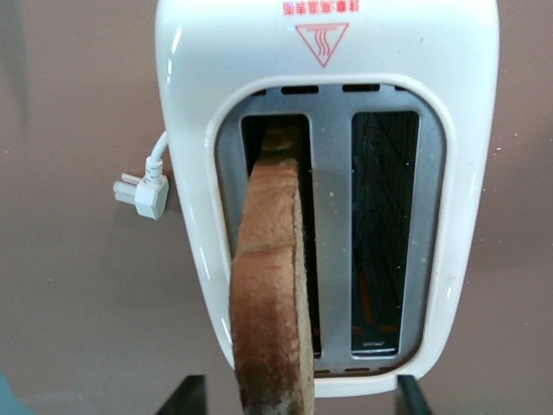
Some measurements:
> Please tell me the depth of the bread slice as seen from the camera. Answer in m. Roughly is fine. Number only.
0.11
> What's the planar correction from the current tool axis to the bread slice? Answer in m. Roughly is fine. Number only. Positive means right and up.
0.00, 0.05
